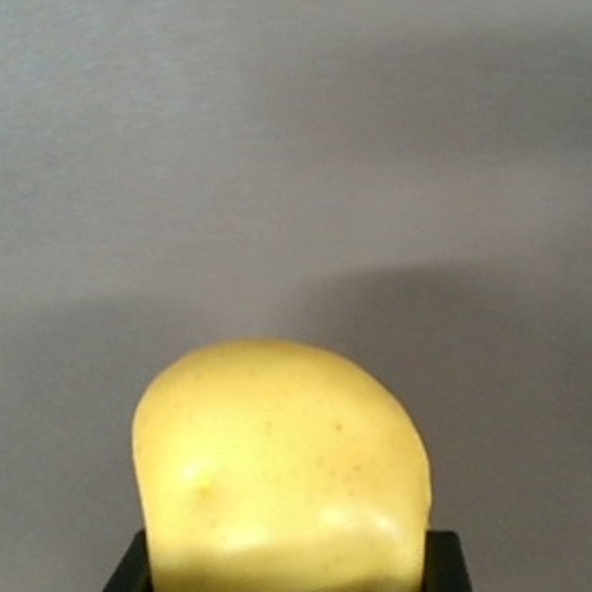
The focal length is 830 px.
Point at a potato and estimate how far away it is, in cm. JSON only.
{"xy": [282, 524], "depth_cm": 13.0}
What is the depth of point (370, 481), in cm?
13.4
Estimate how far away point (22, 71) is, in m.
0.199
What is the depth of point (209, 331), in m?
0.216
